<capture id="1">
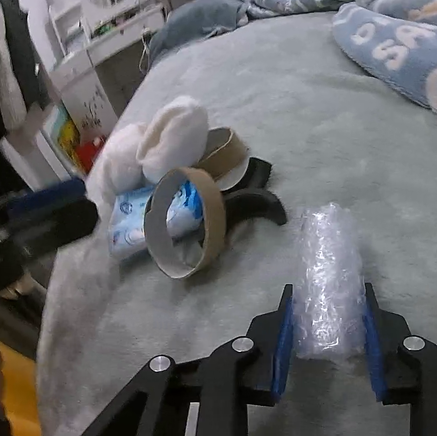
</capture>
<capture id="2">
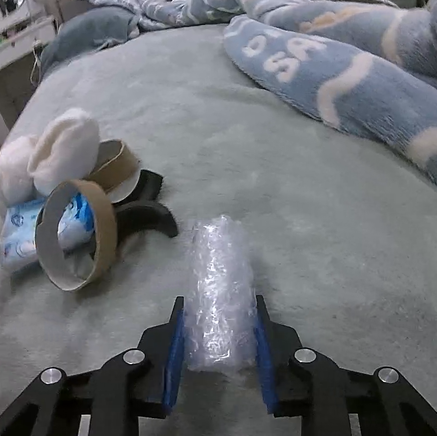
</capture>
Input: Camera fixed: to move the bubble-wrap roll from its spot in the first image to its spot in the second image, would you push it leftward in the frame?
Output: Yes.
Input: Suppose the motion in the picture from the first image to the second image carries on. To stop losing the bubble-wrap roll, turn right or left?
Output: Left.
